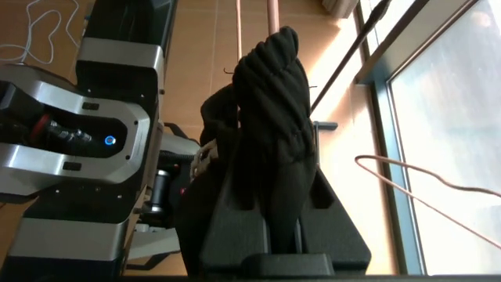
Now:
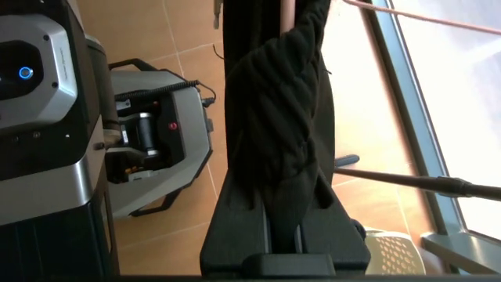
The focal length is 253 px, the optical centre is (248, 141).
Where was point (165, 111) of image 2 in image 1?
[182, 176]
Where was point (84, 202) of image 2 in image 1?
[112, 258]
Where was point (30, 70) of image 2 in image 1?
[114, 140]
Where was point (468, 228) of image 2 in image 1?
out of view
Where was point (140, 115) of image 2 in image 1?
[159, 172]
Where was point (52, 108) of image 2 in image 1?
[118, 173]
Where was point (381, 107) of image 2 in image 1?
[376, 229]
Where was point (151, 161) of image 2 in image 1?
[151, 217]
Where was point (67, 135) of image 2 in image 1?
[119, 196]
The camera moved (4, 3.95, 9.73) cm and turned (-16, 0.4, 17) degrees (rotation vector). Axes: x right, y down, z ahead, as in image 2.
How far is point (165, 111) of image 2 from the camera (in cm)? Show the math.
Match in image 1: (182, 176)
Lens distortion: small
Without the rotation = (182, 176) rotated by (16, -0.4, -17) degrees = (183, 124)
Parallax in x = 183 - 165 = 18 px
Pixels from centre = 183 - 248 = -65 px
Depth = (focal length * move right - pixels from centre * move ahead) / parallax = (253 * 4 - (-65) * 9.73) / 18 = (1012 - (-632.45)) / 18 = 1644.45 / 18 = 91.4 cm
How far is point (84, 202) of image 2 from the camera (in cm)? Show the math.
Match in image 1: (112, 258)
Lens distortion: small
Without the rotation = (112, 258) rotated by (16, -0.4, -17) degrees = (150, 212)
Parallax in x = 150 - 84 = 66 px
Pixels from centre = 150 - 248 = -98 px
Depth = (focal length * move right - pixels from centre * move ahead) / parallax = (253 * 4 - (-98) * 9.73) / 66 = (1012 - (-953.54)) / 66 = 1965.54 / 66 = 29.8 cm
